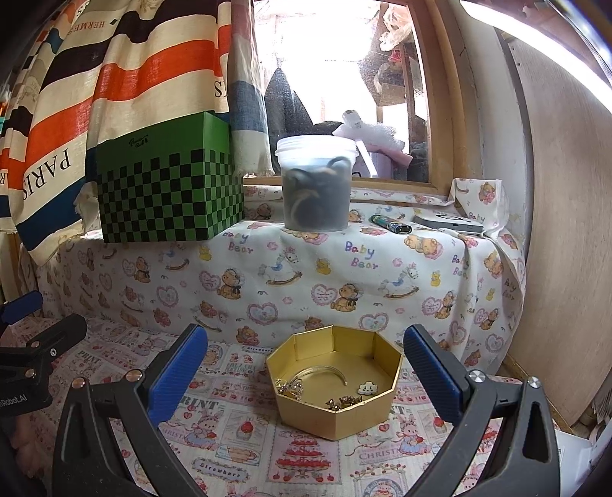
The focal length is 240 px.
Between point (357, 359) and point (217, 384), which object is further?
point (357, 359)

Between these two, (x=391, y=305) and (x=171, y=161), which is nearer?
(x=171, y=161)

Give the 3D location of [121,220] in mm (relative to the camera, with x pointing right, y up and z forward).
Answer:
(-223, 46, 216)

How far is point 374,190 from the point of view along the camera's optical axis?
357 mm

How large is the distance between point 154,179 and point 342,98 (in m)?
0.68

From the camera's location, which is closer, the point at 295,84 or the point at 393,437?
the point at 393,437

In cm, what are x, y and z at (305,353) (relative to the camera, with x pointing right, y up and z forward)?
(-0.1, -10.9, 25.3)

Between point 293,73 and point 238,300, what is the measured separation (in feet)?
2.25

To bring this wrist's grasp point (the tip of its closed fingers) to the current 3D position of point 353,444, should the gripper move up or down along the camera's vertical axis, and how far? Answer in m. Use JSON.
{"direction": "down", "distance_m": 0.113}

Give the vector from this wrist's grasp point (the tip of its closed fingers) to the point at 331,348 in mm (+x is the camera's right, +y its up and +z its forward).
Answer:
(29, -71, 135)

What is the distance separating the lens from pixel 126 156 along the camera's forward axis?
0.19 metres

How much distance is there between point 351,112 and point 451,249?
0.33 m

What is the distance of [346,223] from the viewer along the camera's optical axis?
0.27 meters

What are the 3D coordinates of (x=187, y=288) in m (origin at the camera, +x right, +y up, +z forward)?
(-0.147, -0.038, 0.263)

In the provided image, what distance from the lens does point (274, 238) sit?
0.24m

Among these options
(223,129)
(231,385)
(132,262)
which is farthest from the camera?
(132,262)

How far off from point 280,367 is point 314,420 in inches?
3.23

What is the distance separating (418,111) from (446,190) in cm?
62.8

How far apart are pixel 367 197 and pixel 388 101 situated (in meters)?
0.69

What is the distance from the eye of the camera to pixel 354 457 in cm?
12.9

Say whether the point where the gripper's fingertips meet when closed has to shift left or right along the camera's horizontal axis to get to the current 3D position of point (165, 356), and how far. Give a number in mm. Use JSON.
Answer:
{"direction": "left", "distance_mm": 57}

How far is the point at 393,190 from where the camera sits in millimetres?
368

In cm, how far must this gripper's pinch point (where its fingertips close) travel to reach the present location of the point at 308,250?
11.9

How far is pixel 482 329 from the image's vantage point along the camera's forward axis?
26.1 centimetres

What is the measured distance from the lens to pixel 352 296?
0.841 feet

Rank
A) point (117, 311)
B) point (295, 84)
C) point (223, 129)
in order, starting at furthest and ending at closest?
point (295, 84)
point (117, 311)
point (223, 129)

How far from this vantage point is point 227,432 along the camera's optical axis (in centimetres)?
15.0
